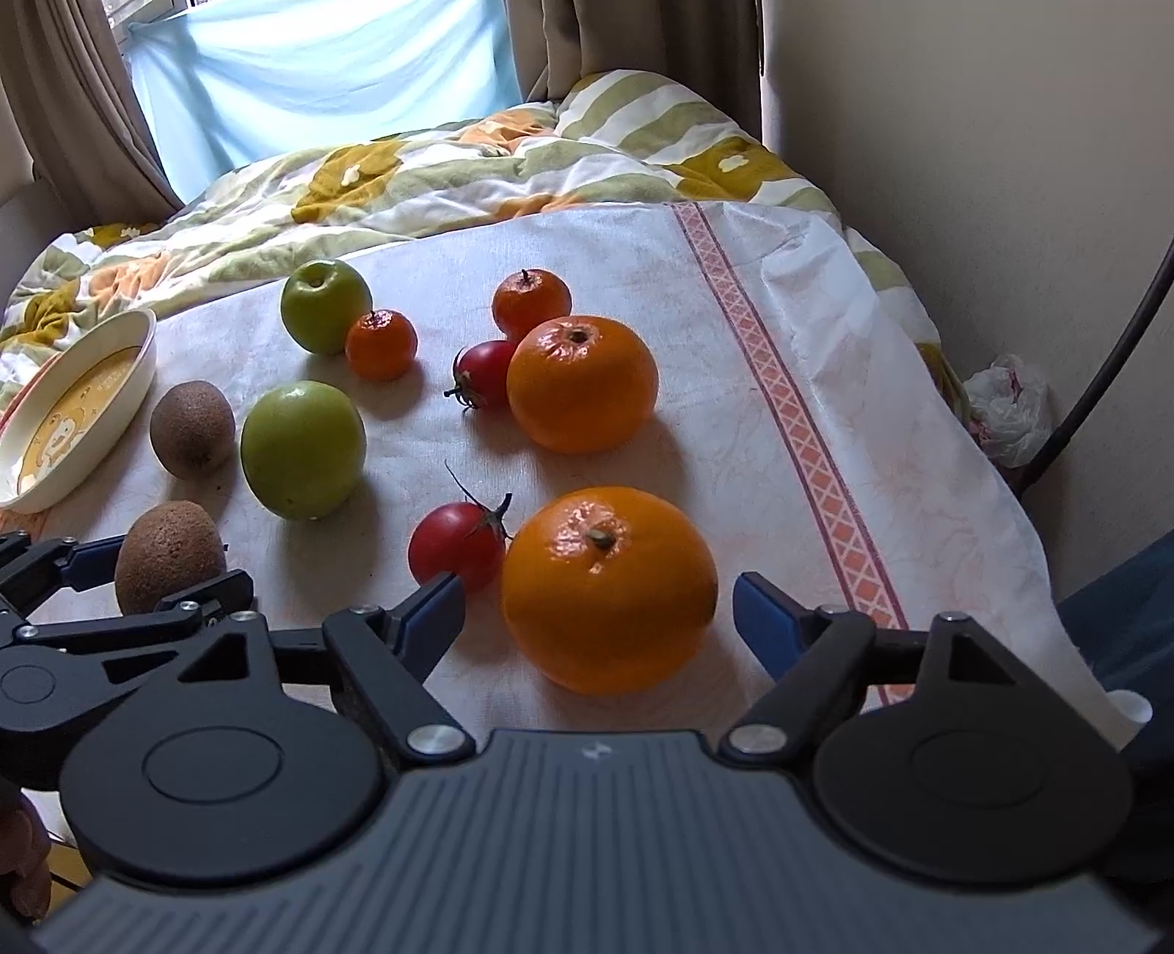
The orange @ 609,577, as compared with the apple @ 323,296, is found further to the right in the image.
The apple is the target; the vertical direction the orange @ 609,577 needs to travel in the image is up.
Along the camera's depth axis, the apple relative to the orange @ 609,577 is farther.
